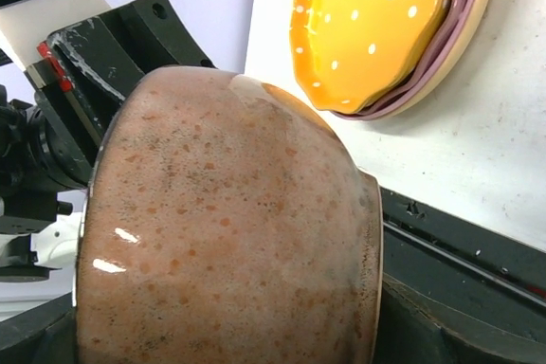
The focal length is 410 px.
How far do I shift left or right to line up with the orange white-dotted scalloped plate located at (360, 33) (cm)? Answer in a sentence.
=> To line the gripper up with the orange white-dotted scalloped plate located at (360, 33), it needs to move 9.1cm right.
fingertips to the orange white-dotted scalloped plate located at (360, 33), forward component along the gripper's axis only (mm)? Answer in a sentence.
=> The axial distance from the jaws to the orange white-dotted scalloped plate located at (360, 33) is 255mm.
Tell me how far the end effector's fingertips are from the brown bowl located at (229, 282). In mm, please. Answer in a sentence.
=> The distance from the fingertips to the brown bowl located at (229, 282) is 63mm.
